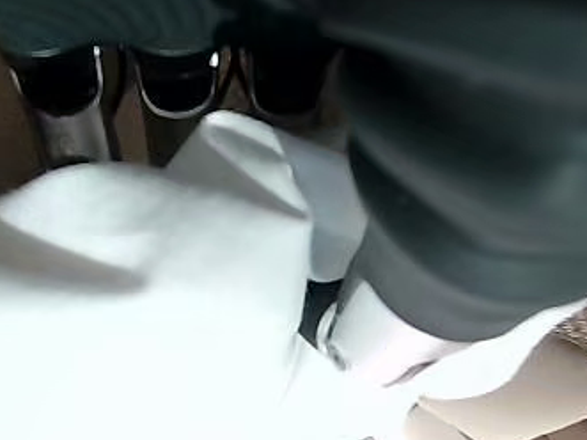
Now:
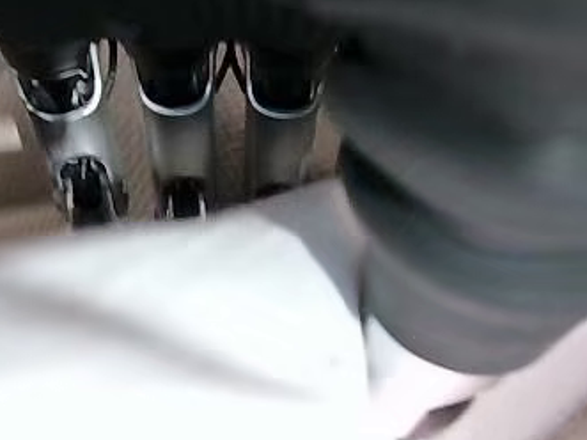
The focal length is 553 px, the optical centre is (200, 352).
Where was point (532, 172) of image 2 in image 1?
on the gripper
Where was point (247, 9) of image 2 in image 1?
on the gripper
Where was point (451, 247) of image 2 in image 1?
on the gripper
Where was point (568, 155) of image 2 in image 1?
on the gripper
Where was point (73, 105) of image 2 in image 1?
on the gripper
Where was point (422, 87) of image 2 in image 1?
on the gripper
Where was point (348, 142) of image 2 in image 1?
on the gripper
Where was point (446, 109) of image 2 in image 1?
on the gripper
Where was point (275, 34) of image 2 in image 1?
on the gripper
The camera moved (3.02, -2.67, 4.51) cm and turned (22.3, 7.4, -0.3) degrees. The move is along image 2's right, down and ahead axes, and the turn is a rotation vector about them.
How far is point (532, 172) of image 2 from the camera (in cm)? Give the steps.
Same point in image 1: it moves with the camera, so can't triangulate
Estimated depth ~ 7.2 cm
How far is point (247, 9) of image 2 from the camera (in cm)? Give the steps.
Same point in image 1: it moves with the camera, so can't triangulate
Estimated depth ~ 7.7 cm
